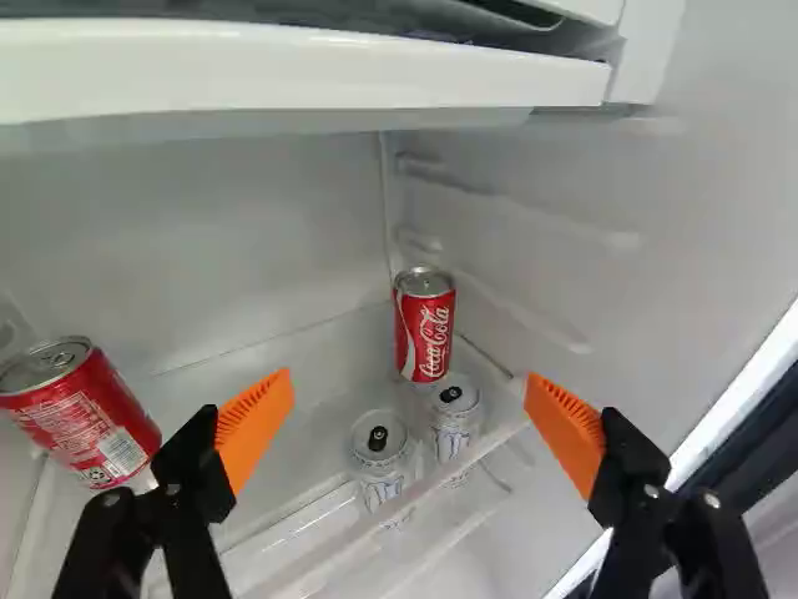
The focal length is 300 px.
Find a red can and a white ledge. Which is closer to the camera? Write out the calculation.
Red can: at (425, 328), depth ≈ 26.0 cm
White ledge: at (299, 69), depth ≈ 6.9 cm
Comparison: 6.9 < 26.0
Answer: white ledge
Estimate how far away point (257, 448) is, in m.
0.139
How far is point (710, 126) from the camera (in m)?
0.135
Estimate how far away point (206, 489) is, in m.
0.105
